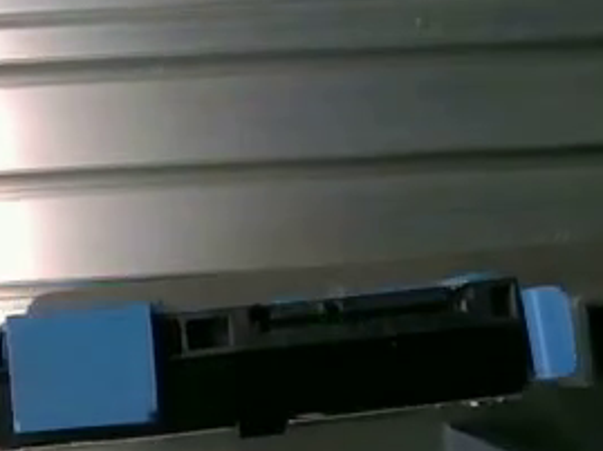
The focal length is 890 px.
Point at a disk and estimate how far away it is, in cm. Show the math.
Location: (272, 357)
Edge pixels: (245, 304), (253, 436)
Size in pixels = sqrt((253 - 245)**2 + (436 - 304)**2) = 132 px
Physical size ~ 2.4 cm
Distance from the camera = focal length * physical size / size in pixels = 890 * 2.4 / 132 = 16.2 cm
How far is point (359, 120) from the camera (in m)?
0.32
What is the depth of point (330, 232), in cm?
31.7
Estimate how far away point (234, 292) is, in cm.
31.1
